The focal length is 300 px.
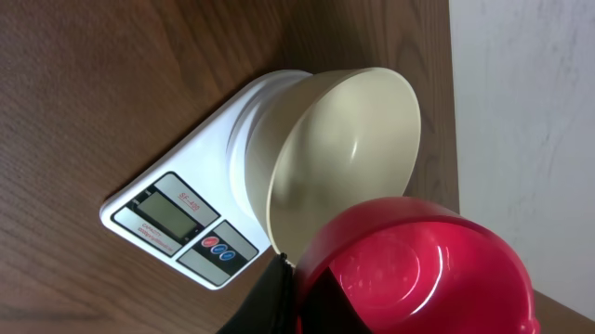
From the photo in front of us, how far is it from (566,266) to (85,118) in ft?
2.87

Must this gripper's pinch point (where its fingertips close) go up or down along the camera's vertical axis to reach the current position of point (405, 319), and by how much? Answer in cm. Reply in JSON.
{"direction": "down", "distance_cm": 2.0}

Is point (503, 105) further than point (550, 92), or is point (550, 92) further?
point (503, 105)

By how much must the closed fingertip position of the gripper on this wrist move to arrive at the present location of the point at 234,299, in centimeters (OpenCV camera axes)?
(-7.6, 12.2, 26.0)

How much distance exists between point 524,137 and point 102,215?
0.57 metres

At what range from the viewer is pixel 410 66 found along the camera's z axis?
401 mm

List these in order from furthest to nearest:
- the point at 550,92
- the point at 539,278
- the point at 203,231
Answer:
the point at 539,278
the point at 550,92
the point at 203,231

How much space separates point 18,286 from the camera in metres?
0.21

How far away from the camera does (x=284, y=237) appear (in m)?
0.25

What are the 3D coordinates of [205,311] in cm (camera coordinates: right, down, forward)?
(-10.4, 16.0, 33.2)

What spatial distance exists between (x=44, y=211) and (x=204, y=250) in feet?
0.41

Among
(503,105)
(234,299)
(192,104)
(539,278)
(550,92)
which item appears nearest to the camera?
(192,104)

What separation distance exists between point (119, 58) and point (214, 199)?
4.90 inches

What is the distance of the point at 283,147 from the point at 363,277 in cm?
9.4

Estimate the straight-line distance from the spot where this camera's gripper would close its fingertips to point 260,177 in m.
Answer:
0.10

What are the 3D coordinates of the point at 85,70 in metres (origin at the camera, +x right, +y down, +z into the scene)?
(-0.133, -0.060, 0.186)

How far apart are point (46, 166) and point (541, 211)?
0.74m

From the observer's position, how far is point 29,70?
6.69 inches

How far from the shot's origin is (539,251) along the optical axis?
0.67 m

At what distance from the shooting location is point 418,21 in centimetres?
37.8

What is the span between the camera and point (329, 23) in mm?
291

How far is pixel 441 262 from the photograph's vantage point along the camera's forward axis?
0.321 ft

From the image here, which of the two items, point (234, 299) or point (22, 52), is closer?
point (22, 52)

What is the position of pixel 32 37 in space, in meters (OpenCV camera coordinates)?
(-0.148, -0.072, 0.166)

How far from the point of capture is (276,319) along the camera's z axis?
2.43 inches

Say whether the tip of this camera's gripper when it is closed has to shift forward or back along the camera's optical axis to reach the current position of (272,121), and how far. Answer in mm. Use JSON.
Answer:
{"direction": "forward", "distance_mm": 105}

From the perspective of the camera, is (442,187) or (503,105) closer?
(503,105)
